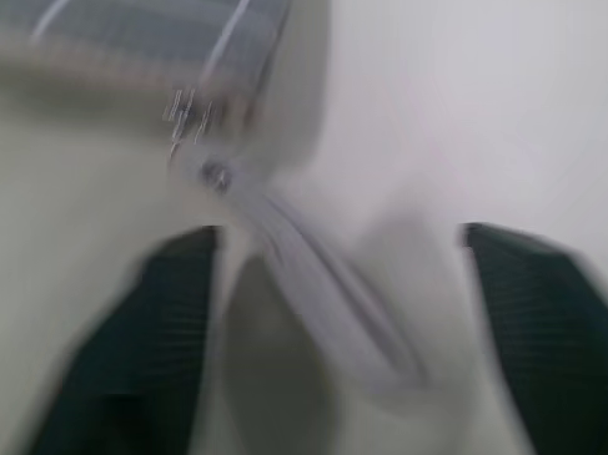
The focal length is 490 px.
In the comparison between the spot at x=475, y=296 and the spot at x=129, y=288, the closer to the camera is the spot at x=129, y=288.
